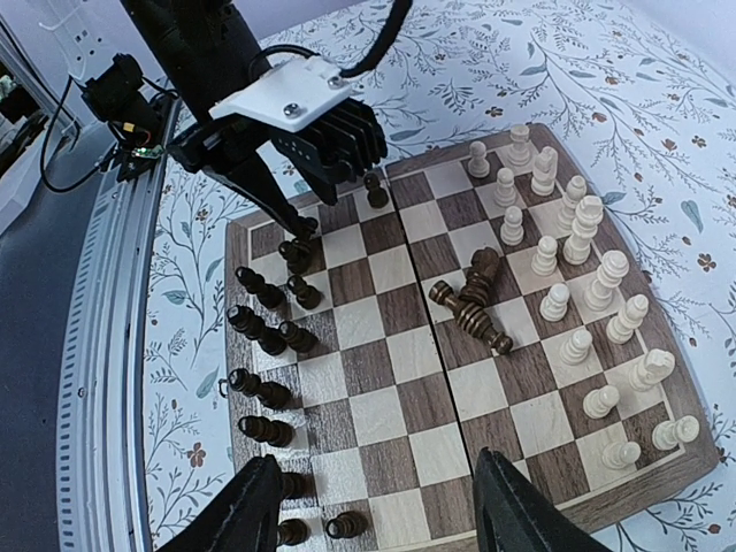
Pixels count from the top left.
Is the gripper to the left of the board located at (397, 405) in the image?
Yep.
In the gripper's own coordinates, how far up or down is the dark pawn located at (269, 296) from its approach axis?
0.039 meters down.
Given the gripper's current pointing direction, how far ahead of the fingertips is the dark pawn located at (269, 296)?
0.169 meters.
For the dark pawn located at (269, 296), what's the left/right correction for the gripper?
0.069 meters to the left.
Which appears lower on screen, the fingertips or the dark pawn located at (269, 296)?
The fingertips.
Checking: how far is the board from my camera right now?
0.215 meters.
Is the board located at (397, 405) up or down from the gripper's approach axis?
Down.
